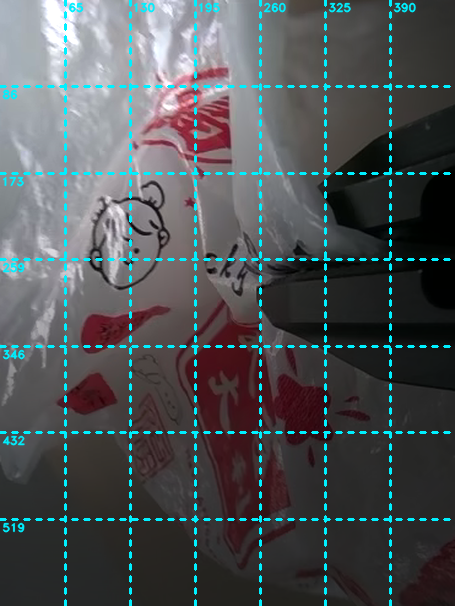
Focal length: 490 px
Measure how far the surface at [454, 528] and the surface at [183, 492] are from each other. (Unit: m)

about 0.101 metres

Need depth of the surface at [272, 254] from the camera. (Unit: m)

about 0.084 metres

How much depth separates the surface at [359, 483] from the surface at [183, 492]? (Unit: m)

about 0.063 metres

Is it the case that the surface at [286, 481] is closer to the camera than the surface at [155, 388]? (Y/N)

Y

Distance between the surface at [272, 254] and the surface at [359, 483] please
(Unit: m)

about 0.067 metres

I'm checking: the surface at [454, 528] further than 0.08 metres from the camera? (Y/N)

Y

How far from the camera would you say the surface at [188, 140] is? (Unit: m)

about 0.115 metres

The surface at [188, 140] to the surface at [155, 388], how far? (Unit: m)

about 0.088 metres

